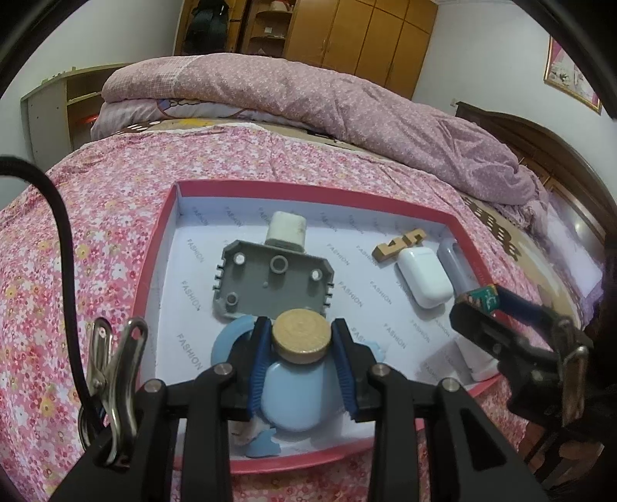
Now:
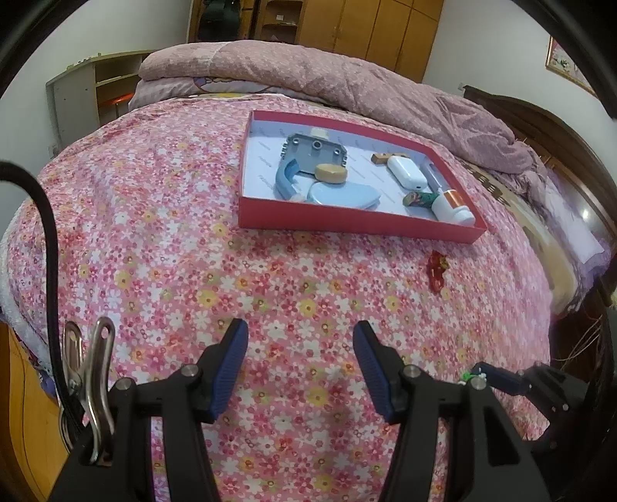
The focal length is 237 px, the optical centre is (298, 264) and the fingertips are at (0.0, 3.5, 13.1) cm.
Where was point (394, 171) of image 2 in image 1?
[407, 276]
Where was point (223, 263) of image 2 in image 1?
out of view
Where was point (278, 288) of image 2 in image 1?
out of view
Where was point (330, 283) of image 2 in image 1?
out of view
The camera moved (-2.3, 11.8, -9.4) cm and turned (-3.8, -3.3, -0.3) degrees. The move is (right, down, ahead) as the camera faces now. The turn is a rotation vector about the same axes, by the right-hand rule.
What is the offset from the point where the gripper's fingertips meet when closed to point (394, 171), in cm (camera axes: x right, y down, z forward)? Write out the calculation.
In image 1: (407, 276)
Lens distortion: too large to triangulate
Depth ≈ 26.4 cm
Right of the camera ≈ 12.0 cm
Down from the camera ≈ -11.6 cm
Offset = (right, down, depth) - fingertips = (12.0, -11.6, 26.4) - (0.0, 3.5, 13.1) = (12.0, -15.1, 13.3) cm
Between the fingers? no
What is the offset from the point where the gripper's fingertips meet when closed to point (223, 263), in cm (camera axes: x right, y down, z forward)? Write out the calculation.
In image 1: out of view, so can't triangulate
Depth ≈ 16.2 cm
Right of the camera ≈ -5.4 cm
Down from the camera ≈ 0.0 cm
Offset = (right, down, depth) - fingertips = (-5.4, 0.0, 16.2) - (0.0, 3.5, 13.1) = (-5.4, -3.5, 3.1) cm
Between the fingers? no
